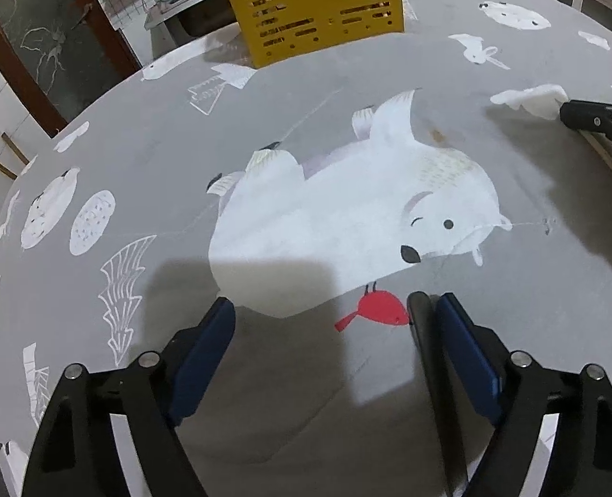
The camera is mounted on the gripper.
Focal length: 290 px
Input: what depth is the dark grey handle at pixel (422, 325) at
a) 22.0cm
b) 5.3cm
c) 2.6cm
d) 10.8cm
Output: d) 10.8cm
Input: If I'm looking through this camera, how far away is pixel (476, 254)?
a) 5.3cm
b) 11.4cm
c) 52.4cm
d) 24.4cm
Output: b) 11.4cm
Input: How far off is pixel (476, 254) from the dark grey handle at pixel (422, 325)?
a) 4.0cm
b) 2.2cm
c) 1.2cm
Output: a) 4.0cm
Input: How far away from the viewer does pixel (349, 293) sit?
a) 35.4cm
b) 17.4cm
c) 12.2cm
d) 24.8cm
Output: c) 12.2cm
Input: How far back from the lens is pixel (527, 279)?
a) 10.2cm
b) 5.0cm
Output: a) 10.2cm
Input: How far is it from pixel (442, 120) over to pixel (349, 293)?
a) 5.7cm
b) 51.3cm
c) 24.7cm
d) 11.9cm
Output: d) 11.9cm
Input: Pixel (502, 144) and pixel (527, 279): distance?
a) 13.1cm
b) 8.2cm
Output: b) 8.2cm
